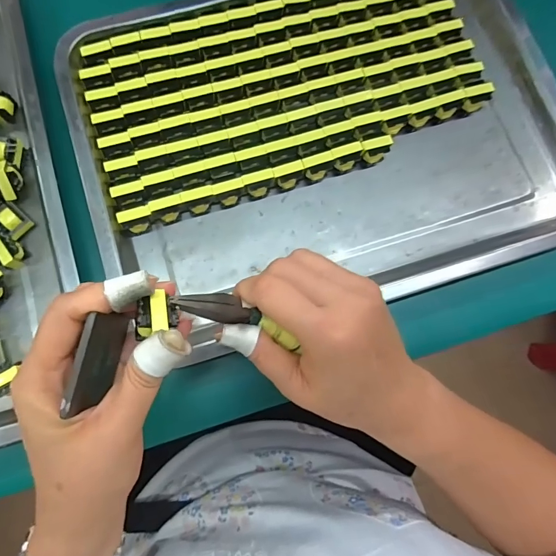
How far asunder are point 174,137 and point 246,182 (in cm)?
6.8

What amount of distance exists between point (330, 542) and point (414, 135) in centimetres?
30.9

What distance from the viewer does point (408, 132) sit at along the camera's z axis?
1.120ft

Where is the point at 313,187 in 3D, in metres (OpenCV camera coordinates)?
(0.027, -0.075, 0.321)

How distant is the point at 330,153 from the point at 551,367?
3.955 ft

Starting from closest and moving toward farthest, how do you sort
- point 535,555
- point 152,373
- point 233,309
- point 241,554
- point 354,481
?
point 152,373
point 233,309
point 241,554
point 535,555
point 354,481

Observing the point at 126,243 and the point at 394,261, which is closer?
the point at 126,243

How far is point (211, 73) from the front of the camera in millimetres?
302

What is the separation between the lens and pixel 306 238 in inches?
12.37

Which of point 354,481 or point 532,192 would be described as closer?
point 532,192

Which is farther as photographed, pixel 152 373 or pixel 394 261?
pixel 394 261

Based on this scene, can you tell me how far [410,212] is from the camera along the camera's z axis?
0.33 meters

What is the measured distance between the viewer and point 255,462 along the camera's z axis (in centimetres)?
37.6

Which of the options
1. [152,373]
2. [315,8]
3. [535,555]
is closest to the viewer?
[152,373]

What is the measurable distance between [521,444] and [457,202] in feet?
0.60

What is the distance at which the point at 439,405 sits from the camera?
0.26m

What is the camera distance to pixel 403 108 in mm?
318

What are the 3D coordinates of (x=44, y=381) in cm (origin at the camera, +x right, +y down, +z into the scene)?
(-10.7, 4.7, 16.8)

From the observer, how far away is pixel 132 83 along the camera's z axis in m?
0.29

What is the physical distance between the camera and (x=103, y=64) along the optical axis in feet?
0.95

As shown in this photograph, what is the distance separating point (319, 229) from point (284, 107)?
103 millimetres

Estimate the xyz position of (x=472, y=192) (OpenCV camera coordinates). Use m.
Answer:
(0.160, -0.072, 0.340)

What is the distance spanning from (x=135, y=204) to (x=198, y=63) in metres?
0.13
